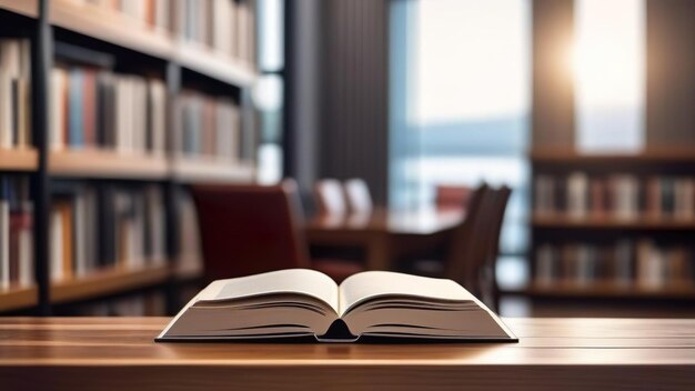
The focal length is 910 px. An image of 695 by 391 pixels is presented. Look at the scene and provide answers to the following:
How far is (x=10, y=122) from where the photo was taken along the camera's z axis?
98.7 inches

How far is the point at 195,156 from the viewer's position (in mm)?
3975

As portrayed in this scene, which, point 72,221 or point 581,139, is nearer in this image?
point 72,221

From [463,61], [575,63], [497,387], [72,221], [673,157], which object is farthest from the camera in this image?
[463,61]

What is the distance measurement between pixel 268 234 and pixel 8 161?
2.96 ft

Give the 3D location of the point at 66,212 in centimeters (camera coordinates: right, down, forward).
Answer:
(-89, 5, 286)

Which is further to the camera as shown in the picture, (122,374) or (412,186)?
(412,186)

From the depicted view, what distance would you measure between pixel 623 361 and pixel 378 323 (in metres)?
0.32

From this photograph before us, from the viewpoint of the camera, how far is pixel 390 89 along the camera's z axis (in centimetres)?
800

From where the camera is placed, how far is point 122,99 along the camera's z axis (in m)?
3.19

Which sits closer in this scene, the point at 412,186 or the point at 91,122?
the point at 91,122

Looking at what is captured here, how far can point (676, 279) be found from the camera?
19.3ft

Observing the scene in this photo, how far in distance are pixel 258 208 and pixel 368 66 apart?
5.04 m

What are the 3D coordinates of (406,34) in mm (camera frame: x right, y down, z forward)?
(539, -1455, 8219)

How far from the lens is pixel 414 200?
8.67m

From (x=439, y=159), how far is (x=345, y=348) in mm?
8087

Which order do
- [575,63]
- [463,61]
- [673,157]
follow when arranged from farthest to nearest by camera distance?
[463,61] → [575,63] → [673,157]

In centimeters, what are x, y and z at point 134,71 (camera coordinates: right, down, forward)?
(-83, -49, 356)

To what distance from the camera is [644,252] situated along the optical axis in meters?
5.92

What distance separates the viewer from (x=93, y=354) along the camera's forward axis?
1.16 meters

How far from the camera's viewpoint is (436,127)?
912 centimetres

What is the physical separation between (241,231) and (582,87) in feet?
17.6

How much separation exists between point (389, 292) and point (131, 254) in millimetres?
2250
